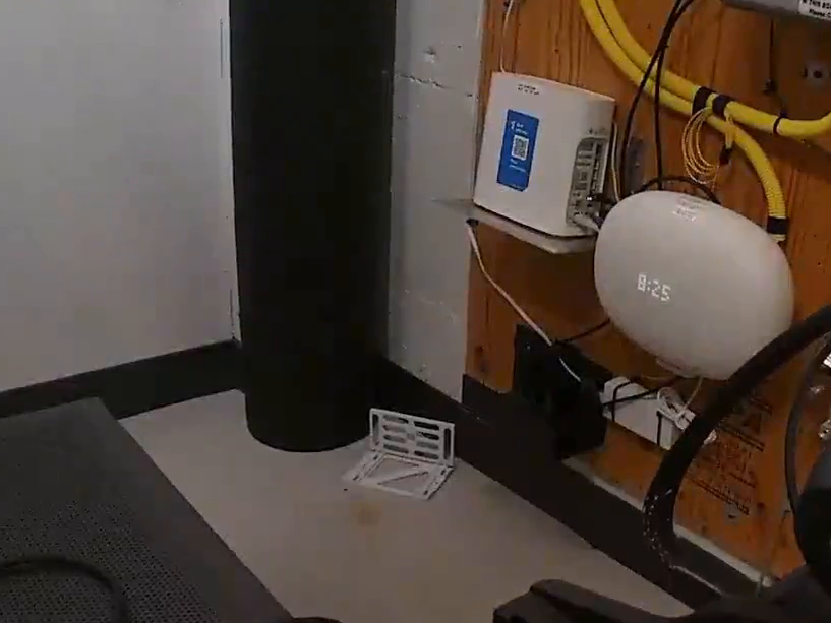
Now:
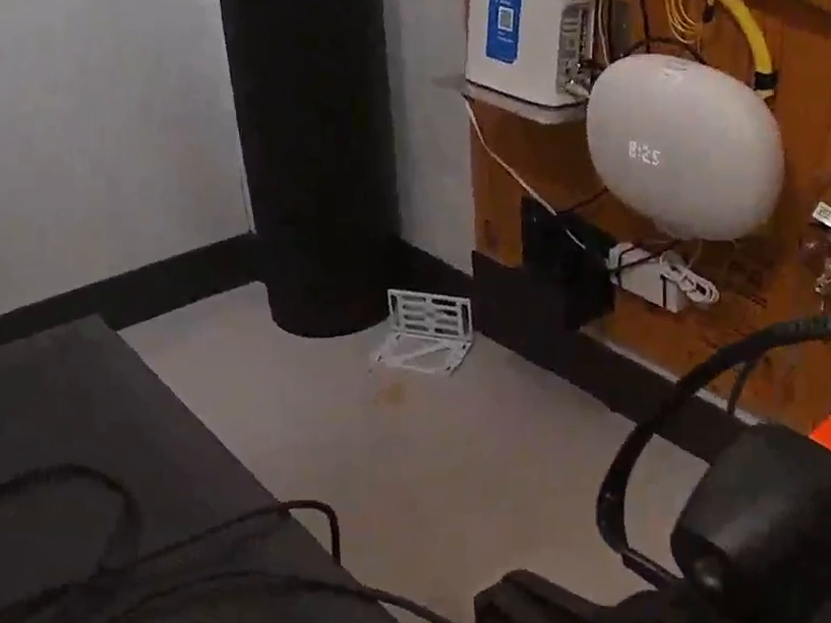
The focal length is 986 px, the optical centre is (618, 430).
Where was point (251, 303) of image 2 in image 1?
[228, 411]
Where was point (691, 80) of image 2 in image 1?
[705, 219]
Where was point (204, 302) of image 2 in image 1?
[179, 406]
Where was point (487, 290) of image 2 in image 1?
[474, 415]
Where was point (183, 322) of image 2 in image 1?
[154, 424]
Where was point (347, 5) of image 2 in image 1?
[359, 123]
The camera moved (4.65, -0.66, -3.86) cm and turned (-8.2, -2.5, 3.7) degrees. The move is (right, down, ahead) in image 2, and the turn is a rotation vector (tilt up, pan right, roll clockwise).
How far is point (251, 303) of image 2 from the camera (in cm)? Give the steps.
In image 1: (228, 411)
Lens distortion: small
Without the rotation = (228, 411) rotated by (8.2, 2.5, -3.7) degrees = (268, 294)
Disparity in x = 268 - 251 = 17 px
Pixels from centre = 268 - 618 = -350 px
Depth = (focal length * move right - pixels from centre * move ahead) / disparity = (986 * 4.65 - (-350) * (-3.86)) / 17 = (4584.9 - 1351) / 17 = 3233.9 / 17 = 190.2 cm
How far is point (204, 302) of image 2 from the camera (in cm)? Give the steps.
In image 1: (179, 406)
Lens distortion: too large to triangulate
Depth by eye: about 194.1 cm
